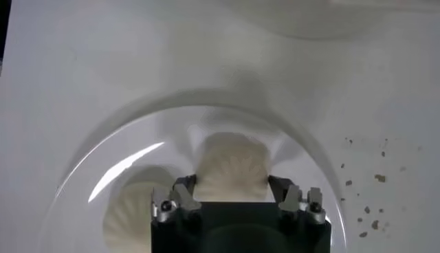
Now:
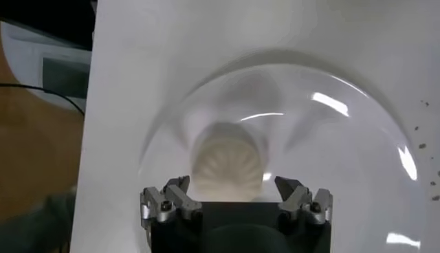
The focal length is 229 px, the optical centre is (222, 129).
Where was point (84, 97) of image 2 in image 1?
hidden
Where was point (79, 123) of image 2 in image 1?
hidden
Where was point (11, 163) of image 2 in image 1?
out of view
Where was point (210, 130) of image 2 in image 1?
[130, 172]
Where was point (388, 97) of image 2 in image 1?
[314, 135]
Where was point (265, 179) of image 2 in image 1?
hidden
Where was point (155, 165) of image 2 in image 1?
[65, 214]
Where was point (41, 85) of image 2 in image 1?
out of view
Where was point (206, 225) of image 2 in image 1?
on the gripper
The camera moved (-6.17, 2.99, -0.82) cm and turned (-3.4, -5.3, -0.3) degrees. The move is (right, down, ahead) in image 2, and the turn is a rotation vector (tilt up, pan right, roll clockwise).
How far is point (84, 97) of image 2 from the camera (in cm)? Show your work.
In image 1: hidden, so can't triangulate
Depth by eye ≈ 81.9 cm
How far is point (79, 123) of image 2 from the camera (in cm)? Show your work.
In image 1: hidden, so can't triangulate
Depth by eye ≈ 107.8 cm
